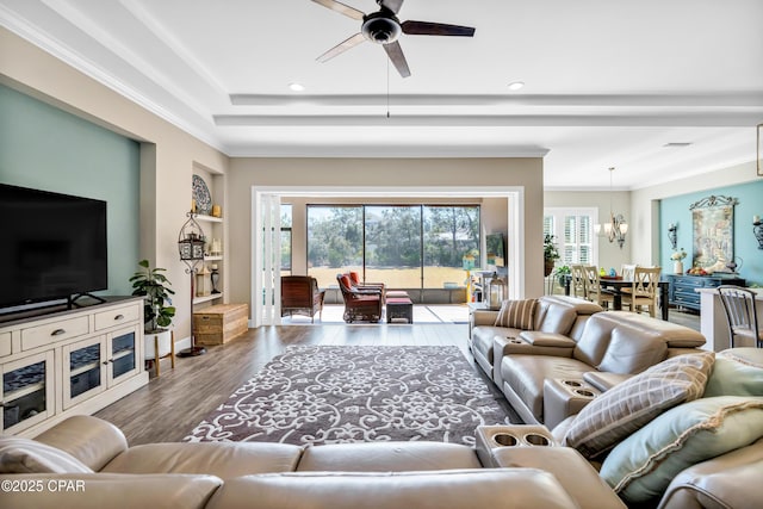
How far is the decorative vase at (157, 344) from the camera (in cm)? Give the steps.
Endpoints: (159, 331), (158, 359)
Physical span ≈ 29.0 cm
Span in pixels = √((159 - 158)² + (359 - 331)²) = 28 px
Focal length ≈ 350 px
Distance from the camera = focal length · physical span / span in pixels = 350 · 29.0 / 28 = 362.5 cm
